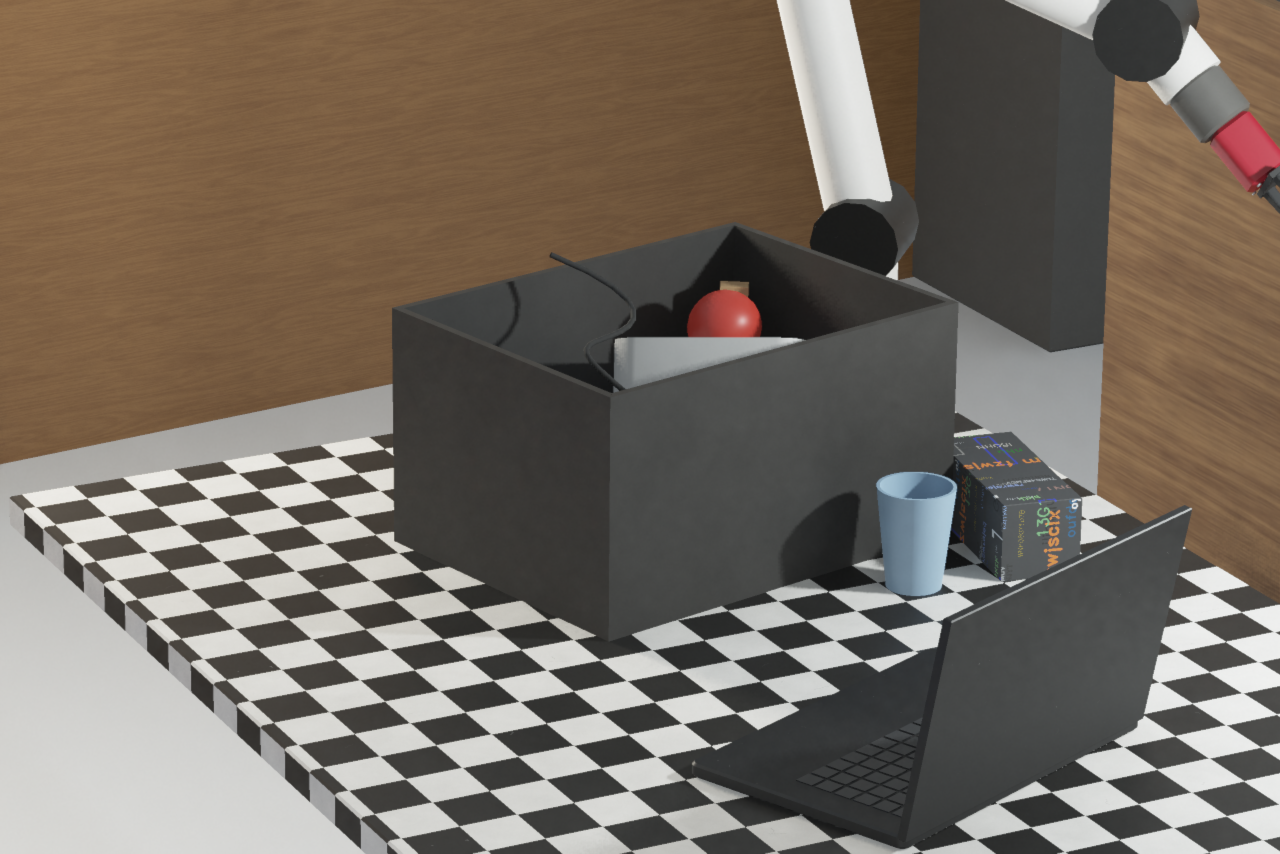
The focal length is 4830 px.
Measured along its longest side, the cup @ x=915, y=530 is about 0.11 meters.
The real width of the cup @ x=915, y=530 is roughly 0.06 meters.
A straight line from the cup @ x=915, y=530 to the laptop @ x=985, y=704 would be 0.48 meters long.
